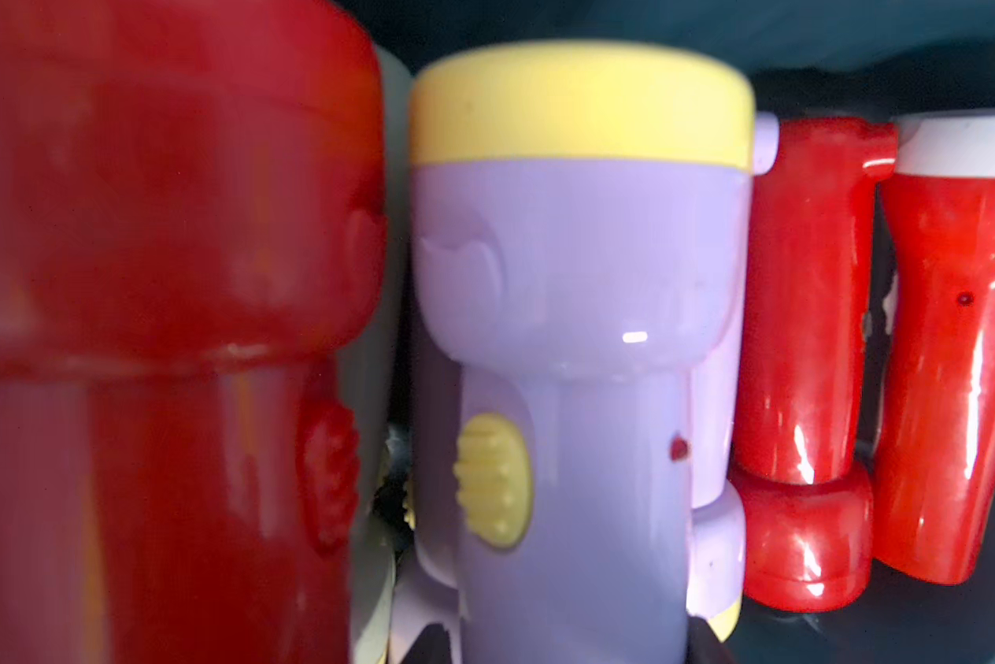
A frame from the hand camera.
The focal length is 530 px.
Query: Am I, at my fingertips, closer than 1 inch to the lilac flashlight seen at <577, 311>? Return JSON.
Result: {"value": false}
